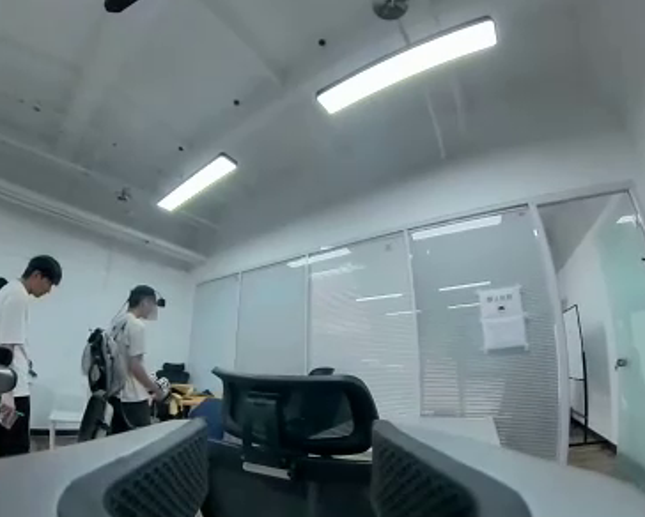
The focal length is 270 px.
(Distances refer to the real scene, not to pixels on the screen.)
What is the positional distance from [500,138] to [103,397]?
3.717m

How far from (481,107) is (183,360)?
4.596 meters

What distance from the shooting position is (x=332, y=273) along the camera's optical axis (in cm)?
263.1

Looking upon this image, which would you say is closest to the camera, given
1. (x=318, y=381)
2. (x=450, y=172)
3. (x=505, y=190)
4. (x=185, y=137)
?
(x=318, y=381)

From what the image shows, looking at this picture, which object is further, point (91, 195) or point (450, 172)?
point (91, 195)

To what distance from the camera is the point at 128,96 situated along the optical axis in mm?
2203

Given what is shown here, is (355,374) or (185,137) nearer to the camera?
(355,374)

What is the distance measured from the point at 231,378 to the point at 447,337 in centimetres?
189.9

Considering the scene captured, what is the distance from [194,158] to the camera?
304.7 cm

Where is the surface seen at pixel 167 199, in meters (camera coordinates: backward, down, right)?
(-2.469, -0.645, -1.543)

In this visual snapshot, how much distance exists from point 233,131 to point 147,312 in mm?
2112

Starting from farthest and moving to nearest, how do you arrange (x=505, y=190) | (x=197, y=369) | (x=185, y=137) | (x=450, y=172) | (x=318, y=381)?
(x=197, y=369), (x=185, y=137), (x=450, y=172), (x=505, y=190), (x=318, y=381)

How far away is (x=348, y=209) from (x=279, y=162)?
1086 millimetres

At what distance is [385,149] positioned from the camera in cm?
277.6

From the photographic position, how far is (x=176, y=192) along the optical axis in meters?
2.394

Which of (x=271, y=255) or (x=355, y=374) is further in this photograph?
(x=271, y=255)

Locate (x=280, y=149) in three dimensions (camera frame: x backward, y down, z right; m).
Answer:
(-3.022, -1.259, -0.455)

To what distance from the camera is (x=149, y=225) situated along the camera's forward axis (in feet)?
11.395

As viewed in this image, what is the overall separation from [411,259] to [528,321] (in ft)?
3.364

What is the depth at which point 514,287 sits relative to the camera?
180.6 centimetres

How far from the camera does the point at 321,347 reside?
7.894 feet

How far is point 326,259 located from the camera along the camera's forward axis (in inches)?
107.06

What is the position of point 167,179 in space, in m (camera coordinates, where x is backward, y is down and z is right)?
(-3.300, -1.135, -2.065)
